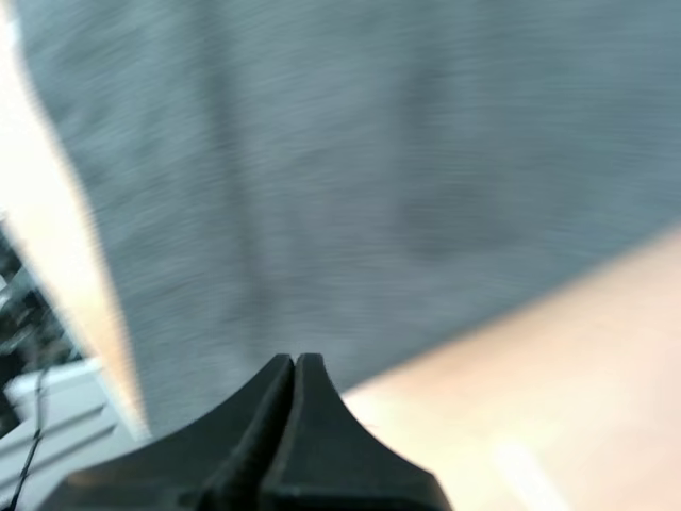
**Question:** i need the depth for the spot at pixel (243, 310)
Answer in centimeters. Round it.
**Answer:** 20

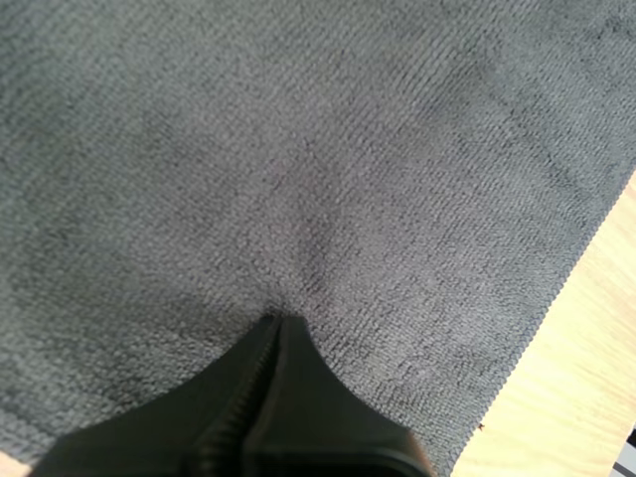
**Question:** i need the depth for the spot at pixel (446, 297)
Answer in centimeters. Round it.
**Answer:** 13

